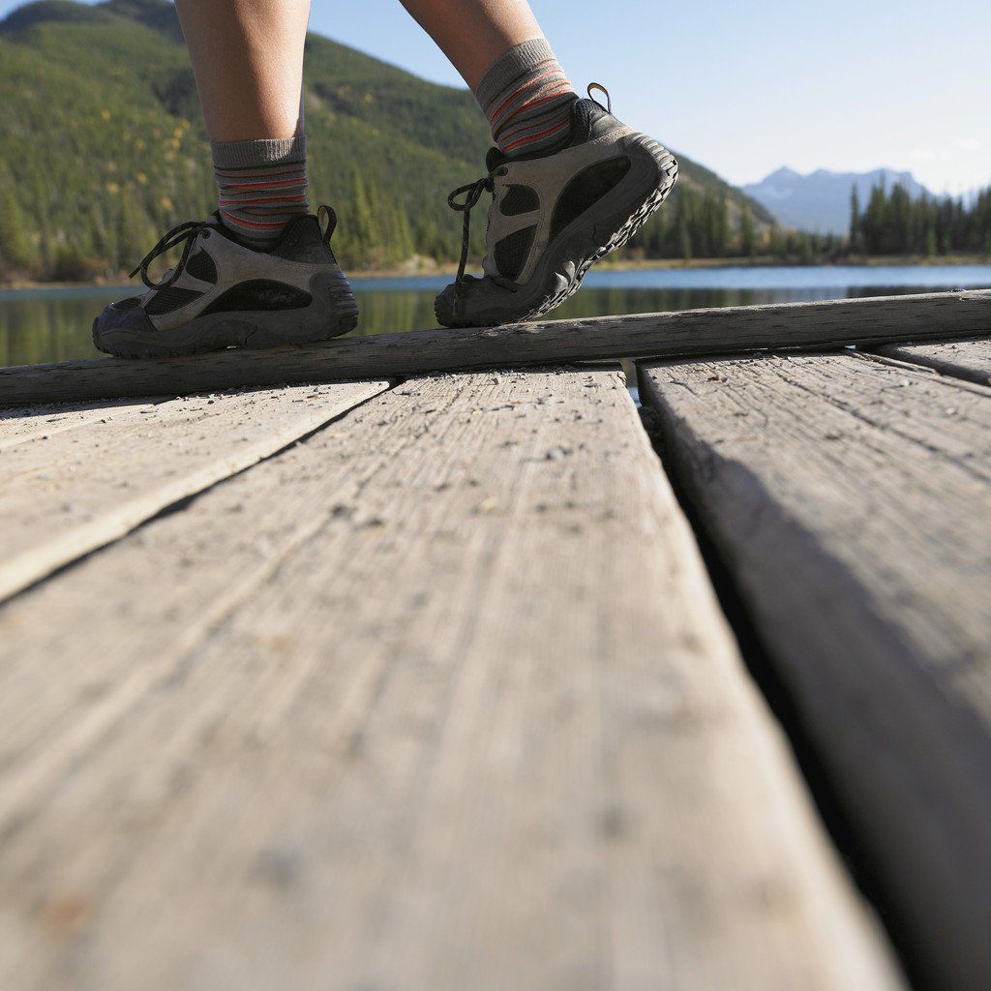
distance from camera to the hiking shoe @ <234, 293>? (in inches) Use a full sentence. From the viewpoint of this photo, the hiking shoe @ <234, 293> is 52 in away.
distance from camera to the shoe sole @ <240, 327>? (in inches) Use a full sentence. From the viewpoint of this photo, the shoe sole @ <240, 327> is 52 in away.
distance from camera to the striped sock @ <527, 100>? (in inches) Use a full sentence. From the viewpoint of this photo, the striped sock @ <527, 100> is 51 in away.
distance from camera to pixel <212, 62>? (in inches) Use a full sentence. From the viewpoint of this photo, pixel <212, 62> is 50 in away.
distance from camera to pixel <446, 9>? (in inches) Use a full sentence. From the viewpoint of this photo, pixel <446, 9> is 50 in away.
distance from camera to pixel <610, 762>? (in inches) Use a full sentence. From the viewpoint of this photo, pixel <610, 762> is 24 in away.
